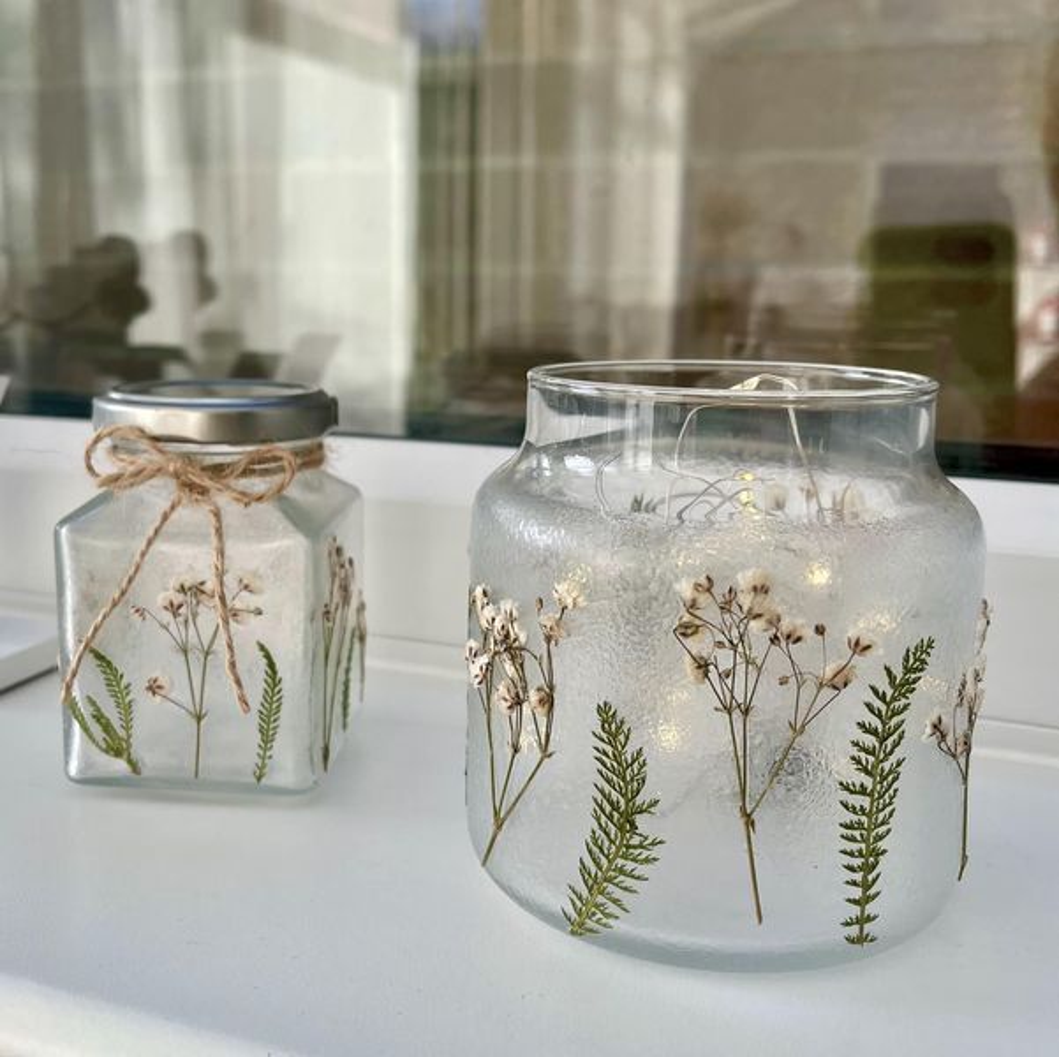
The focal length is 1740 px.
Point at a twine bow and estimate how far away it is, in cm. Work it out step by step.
Pixel: (191, 494)
Edges: (64, 702), (265, 444)
Size in pixels = sqrt((265 - 64)**2 + (702 - 444)**2) = 327 px
Actual size ~ 8.9 cm
Depth = focal length * actual size / size in pixels = 1740 * 8.9 / 327 = 47.4 cm
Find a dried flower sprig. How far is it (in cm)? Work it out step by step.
Pixel: (740, 668)
Edges: (740, 573), (762, 918)
Size in pixels = sqrt((762 - 740)**2 + (918 - 573)**2) = 346 px
Actual size ~ 7.9 cm
Depth = focal length * actual size / size in pixels = 1740 * 7.9 / 346 = 39.7 cm
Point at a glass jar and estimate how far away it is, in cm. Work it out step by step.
Pixel: (726, 663)
Edges: (721, 367), (726, 964)
Size in pixels = sqrt((726 - 721)**2 + (964 - 367)**2) = 597 px
Actual size ~ 13.9 cm
Depth = focal length * actual size / size in pixels = 1740 * 13.9 / 597 = 40.5 cm
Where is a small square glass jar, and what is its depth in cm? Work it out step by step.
Pixel: (182, 606)
Edges: (203, 786), (224, 381)
Size in pixels = sqrt((224 - 203)**2 + (786 - 381)**2) = 406 px
Actual size ~ 11.3 cm
Depth = focal length * actual size / size in pixels = 1740 * 11.3 / 406 = 48.4 cm
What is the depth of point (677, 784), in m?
0.401
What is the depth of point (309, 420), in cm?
48.5
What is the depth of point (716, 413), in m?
0.406
